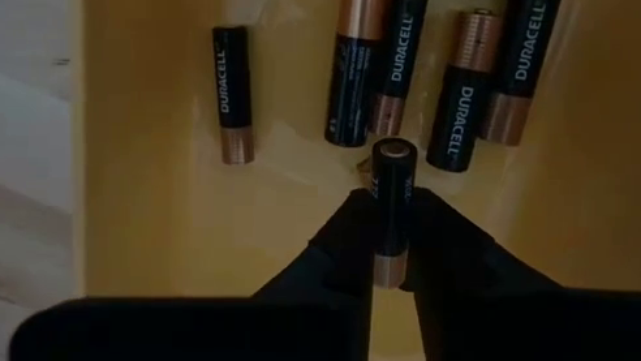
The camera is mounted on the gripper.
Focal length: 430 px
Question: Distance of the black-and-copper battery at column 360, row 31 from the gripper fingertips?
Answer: 1.9 in

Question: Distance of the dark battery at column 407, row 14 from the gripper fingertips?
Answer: 2.1 in

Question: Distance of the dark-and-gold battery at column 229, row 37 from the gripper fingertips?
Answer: 2.6 in

